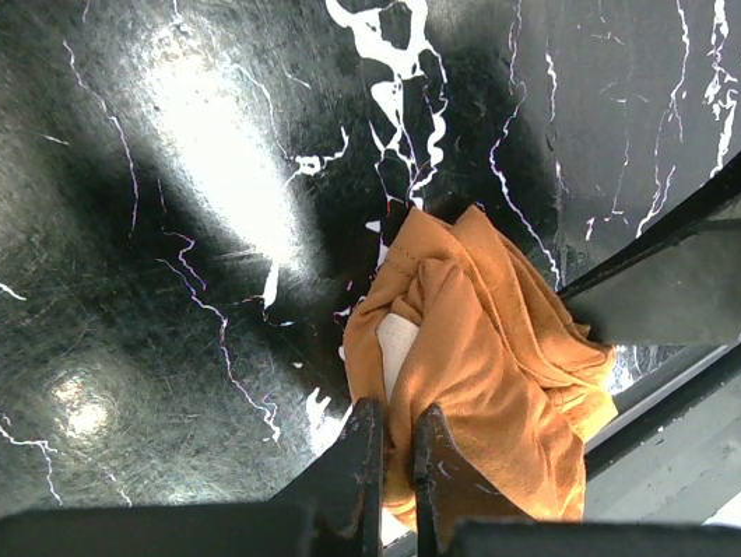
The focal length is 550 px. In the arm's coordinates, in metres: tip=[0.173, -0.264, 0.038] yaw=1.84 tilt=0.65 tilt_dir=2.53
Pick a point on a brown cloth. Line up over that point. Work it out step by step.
Brown cloth: at (501, 356)
Where the gripper would land: (358, 365)
Gap right in the picture: about 0.034 m
Gap up in the picture: about 0.007 m
Picture right, in the arm's axes = (cos(yaw), sin(yaw)) = (cos(1.84), sin(1.84)) = (-0.266, 0.964)
Picture up, in the arm's axes = (-sin(yaw), cos(yaw)) = (-0.964, -0.266)
Move = gap right * picture right + gap up * picture up = 0.034 * (-0.266, 0.964) + 0.007 * (-0.964, -0.266) = (-0.016, 0.031) m
Target = tip + move = (0.173, -0.264) + (-0.016, 0.031) = (0.157, -0.233) m
Distance to move = sqrt((-0.016)^2 + 0.031^2) = 0.035 m
Lined up before moving (within 0.02 m)? 0.035 >= 0.02, so no
